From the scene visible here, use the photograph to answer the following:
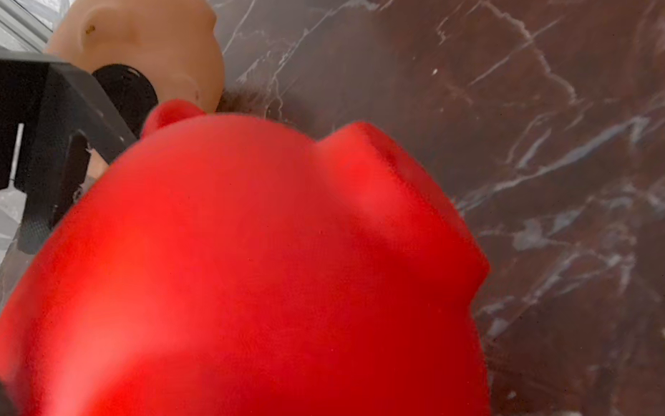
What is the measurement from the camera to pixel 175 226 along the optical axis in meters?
0.075

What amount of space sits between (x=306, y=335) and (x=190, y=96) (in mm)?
213

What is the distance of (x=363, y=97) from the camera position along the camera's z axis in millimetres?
226

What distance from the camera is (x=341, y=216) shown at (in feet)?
0.283

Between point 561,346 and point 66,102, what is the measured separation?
6.15 inches

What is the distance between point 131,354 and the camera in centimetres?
6.6

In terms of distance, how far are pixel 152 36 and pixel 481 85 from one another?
16.3cm

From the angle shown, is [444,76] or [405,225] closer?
[405,225]

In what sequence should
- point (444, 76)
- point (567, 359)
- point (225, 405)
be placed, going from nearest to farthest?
point (225, 405), point (567, 359), point (444, 76)

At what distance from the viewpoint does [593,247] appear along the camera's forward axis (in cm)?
13.7

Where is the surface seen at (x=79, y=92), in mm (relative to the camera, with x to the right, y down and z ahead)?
(-84, -37, 151)

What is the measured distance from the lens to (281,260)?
0.077m

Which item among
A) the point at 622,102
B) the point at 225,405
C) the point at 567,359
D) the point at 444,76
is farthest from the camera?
the point at 444,76

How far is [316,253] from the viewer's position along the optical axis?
0.081m

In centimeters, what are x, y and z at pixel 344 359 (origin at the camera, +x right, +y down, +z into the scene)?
(0.1, 2.2, 7.6)

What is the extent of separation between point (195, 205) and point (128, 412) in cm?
3.2

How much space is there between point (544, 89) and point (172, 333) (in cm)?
14.1

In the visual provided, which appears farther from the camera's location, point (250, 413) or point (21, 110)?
point (21, 110)

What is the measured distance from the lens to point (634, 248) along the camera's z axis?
0.132 meters

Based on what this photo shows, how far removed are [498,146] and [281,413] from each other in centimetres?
12.2

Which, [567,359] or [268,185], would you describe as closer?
[268,185]

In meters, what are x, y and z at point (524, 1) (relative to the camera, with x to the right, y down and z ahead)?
(0.059, -0.062, 0.197)

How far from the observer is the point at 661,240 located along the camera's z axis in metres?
0.130
